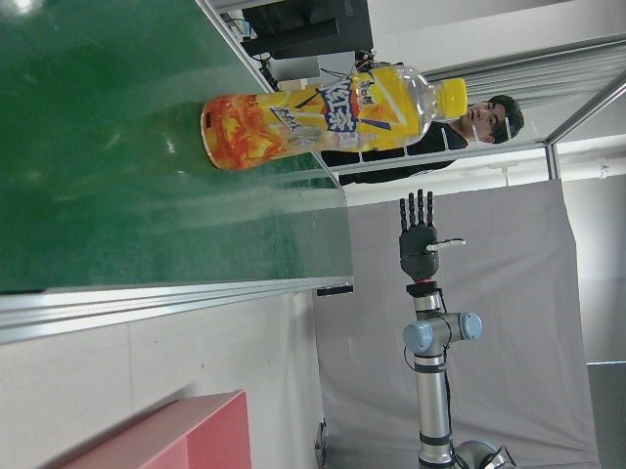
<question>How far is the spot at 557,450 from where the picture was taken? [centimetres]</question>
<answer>152.0 centimetres.</answer>
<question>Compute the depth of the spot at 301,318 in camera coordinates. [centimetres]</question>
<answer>152.3 centimetres.</answer>
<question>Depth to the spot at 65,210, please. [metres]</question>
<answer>0.210 metres.</answer>
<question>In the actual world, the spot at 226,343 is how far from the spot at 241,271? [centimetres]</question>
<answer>50.1 centimetres.</answer>
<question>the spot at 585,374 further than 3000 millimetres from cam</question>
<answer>No.</answer>
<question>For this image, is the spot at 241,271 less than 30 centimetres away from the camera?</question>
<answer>No.</answer>
